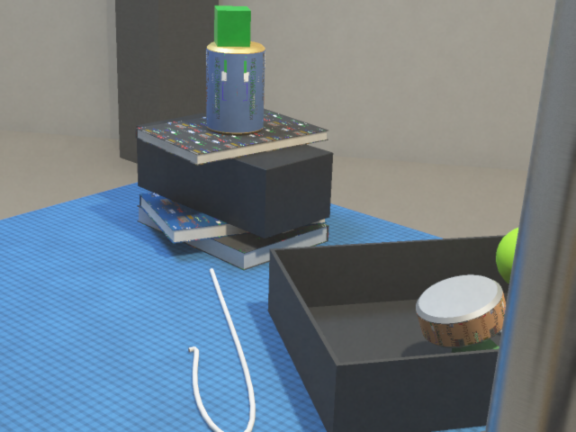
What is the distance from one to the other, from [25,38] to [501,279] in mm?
3447

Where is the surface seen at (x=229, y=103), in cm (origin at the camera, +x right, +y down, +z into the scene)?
(-7.4, -14.2, 117.0)

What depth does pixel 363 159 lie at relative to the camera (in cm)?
403.8

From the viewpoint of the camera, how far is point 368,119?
3999mm

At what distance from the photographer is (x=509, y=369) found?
0.472 m

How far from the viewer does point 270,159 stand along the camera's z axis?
44.96 inches

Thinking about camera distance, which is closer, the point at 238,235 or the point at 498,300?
the point at 498,300

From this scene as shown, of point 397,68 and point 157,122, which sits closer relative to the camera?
point 157,122

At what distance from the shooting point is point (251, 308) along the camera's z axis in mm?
1046

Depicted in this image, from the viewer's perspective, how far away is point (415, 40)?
3.857m

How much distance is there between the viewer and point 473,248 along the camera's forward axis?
107.0 centimetres

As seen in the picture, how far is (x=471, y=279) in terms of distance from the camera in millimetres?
924

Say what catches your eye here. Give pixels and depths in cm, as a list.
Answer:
- can (235, 89): 116.4 cm

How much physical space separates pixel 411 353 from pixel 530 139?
313.0 centimetres

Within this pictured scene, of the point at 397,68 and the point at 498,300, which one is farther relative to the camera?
the point at 397,68

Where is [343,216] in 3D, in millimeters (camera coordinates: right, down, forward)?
(79, 1, 1338)

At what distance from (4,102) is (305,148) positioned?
334.2 centimetres

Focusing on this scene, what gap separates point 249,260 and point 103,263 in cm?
18.0
